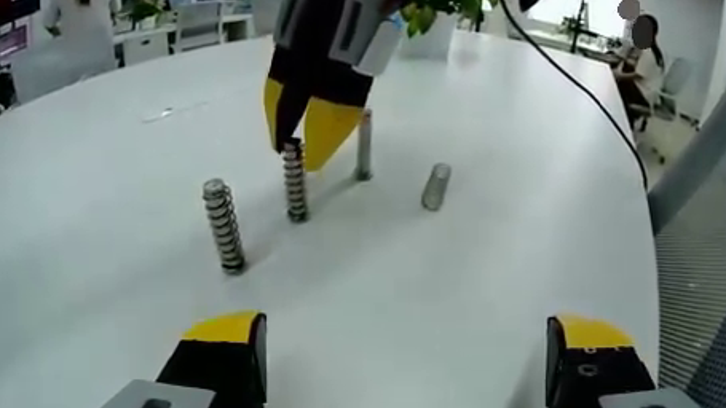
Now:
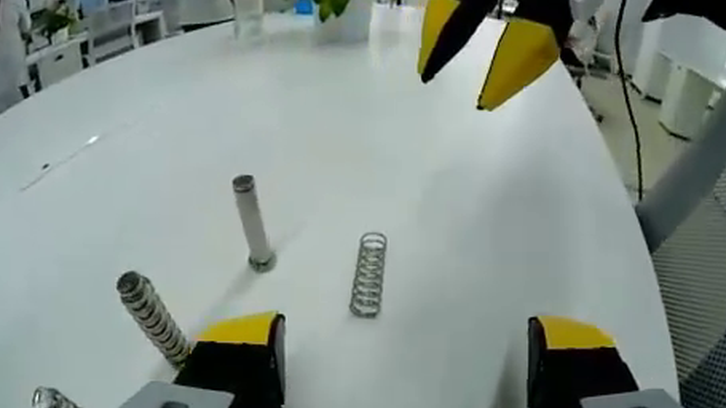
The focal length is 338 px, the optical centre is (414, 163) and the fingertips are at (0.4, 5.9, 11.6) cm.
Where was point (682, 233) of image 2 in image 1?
[682, 220]
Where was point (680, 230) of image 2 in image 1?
[680, 216]
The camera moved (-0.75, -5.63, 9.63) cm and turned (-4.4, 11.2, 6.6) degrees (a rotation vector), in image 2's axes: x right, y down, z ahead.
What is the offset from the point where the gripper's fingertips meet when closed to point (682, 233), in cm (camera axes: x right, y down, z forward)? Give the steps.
Match in image 1: (682, 220)
Lens distortion: noticeable, but triangulation still works here
Without the rotation = (682, 220) rotated by (4.4, -11.2, -6.6) degrees = (589, 165)
Parallax in x = 589 - 682 = -93 px
Pixels from centre = 589 - 414 = 175 px
Depth = (focal length * move right - pixels from centre * move ahead) / parallax = (338 * (-0.75) - 175 * 9.63) / (-93) = (-253.5 - 1685.25) / (-93) = -1938.75 / (-93) = 20.8 cm
Right of the camera ~ 22.0 cm
Down from the camera ~ 5.8 cm
From the fingertips = (right, down, depth) - fingertips = (22.0, 5.8, 20.8) - (0.4, 5.9, 11.6) = (21.6, -0.1, 9.2) cm
Is that point where the fingertips would close? no
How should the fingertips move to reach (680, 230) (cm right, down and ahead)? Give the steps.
Match in image 1: (680, 216)
Lens distortion: noticeable, but triangulation still works here
Without the rotation = (680, 216) rotated by (4.4, -11.2, -6.6) degrees = (588, 161)
Parallax in x = 588 - 680 = -92 px
Pixels from centre = 588 - 414 = 174 px
Depth = (focal length * move right - pixels from centre * move ahead) / parallax = (338 * (-0.75) - 174 * 9.63) / (-92) = (-253.5 - 1675.62) / (-92) = -1929.12 / (-92) = 21.0 cm
Right of the camera ~ 22.0 cm
Down from the camera ~ 5.6 cm
From the fingertips = (right, down, depth) - fingertips = (22.0, 5.6, 21.0) - (0.4, 5.9, 11.6) = (21.6, -0.3, 9.4) cm
Is that point where the fingertips would close? no
